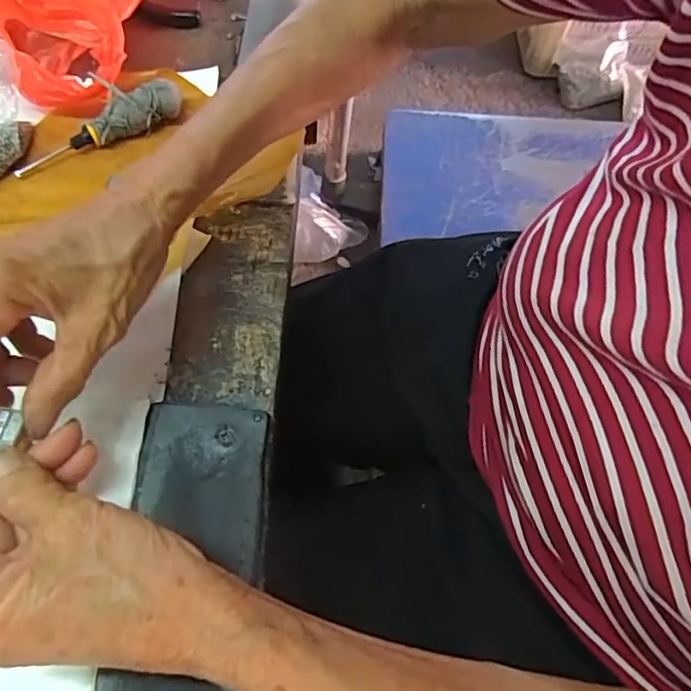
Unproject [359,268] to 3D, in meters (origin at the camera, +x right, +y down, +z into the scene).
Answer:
(0.009, -0.067, 0.493)

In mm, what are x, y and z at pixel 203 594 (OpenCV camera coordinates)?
(-48, 81, 196)

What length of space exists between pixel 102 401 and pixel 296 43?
20.8cm

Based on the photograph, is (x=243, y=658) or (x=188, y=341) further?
(x=188, y=341)

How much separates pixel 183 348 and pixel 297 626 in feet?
0.497

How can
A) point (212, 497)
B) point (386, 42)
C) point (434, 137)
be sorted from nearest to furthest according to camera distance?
point (212, 497), point (386, 42), point (434, 137)

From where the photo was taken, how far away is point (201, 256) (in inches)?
13.21

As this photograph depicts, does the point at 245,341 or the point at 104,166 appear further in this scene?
the point at 104,166

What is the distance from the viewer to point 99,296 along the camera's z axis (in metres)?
0.220

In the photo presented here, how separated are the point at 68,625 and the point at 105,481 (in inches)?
3.63

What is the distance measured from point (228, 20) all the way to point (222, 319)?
298mm

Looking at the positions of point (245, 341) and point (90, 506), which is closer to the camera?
point (90, 506)

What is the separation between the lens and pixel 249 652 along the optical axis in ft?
0.639

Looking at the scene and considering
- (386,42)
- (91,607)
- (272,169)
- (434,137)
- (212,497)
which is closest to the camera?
(91,607)

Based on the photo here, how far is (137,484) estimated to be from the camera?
10.25 inches

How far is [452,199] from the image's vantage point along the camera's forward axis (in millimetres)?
1111

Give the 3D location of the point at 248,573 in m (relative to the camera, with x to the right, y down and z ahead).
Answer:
(-0.042, 0.093, 0.247)

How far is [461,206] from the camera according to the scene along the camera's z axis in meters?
1.108

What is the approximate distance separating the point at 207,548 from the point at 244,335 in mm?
111

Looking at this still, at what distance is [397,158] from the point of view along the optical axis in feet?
3.670

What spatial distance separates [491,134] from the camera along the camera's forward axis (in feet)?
3.962

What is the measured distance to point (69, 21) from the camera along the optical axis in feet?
1.279

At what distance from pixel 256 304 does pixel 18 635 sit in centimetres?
19.1
